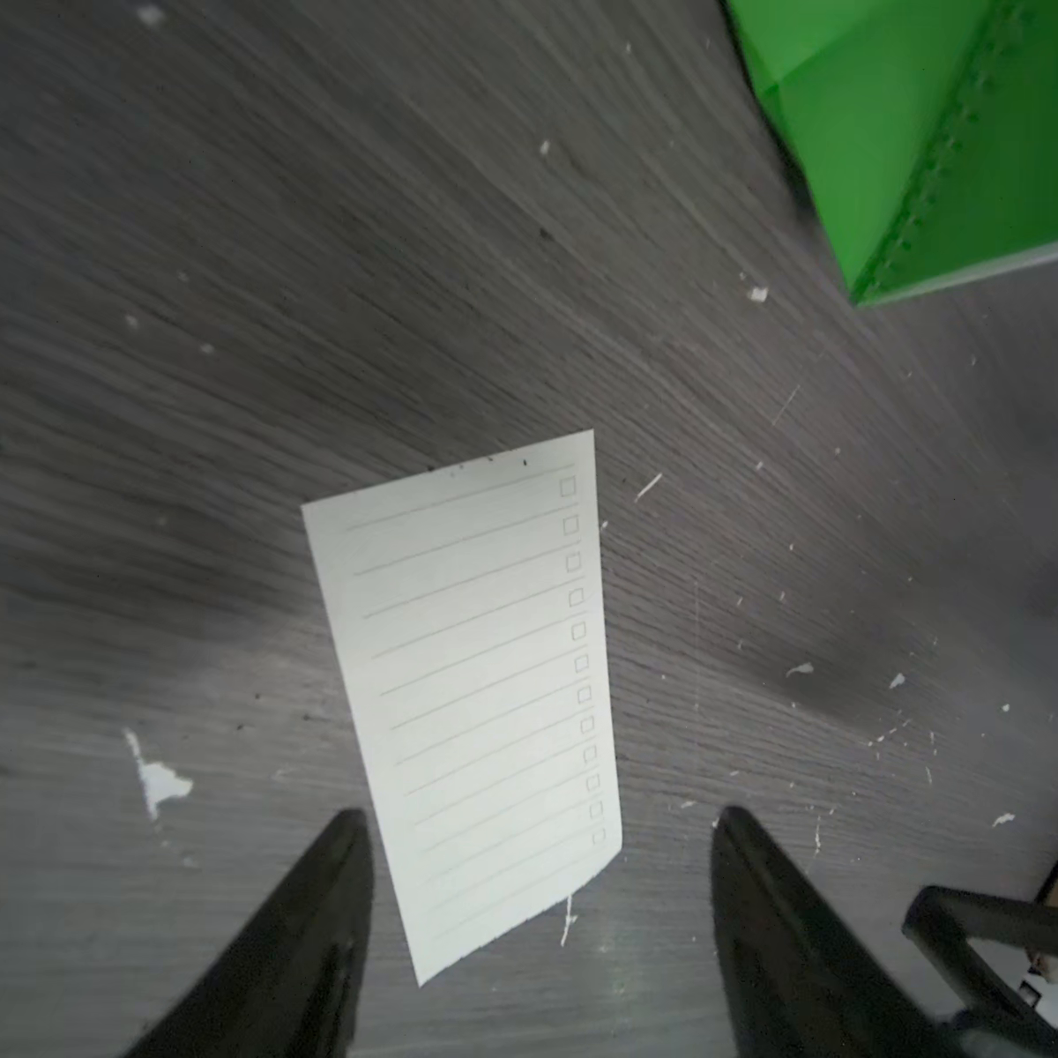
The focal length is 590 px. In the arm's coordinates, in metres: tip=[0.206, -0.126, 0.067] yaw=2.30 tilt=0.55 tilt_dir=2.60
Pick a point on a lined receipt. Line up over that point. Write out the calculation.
Lined receipt: at (459, 553)
Spot straight below the gripper: (420, 677)
Gap right in the picture ≈ 0.010 m
Gap up in the picture ≈ 0.027 m
Picture right, in the arm's axes = (cos(yaw), sin(yaw)) = (cos(2.30), sin(2.30)) = (-0.666, 0.746)
Picture up, in the arm's axes = (-sin(yaw), cos(yaw)) = (-0.746, -0.666)
Move = gap right × picture right + gap up × picture up = 0.010 × (-0.666, 0.746) + 0.027 × (-0.746, -0.666) = (-0.027, -0.011) m
Target = tip + move = (0.206, -0.126) + (-0.027, -0.011) = (0.179, -0.137) m
Length of the move = √((-0.027)² + (-0.011)²) = 0.029 m
Lined up to begin with (within 0.02 m)? 0.029 ≥ 0.02, so no
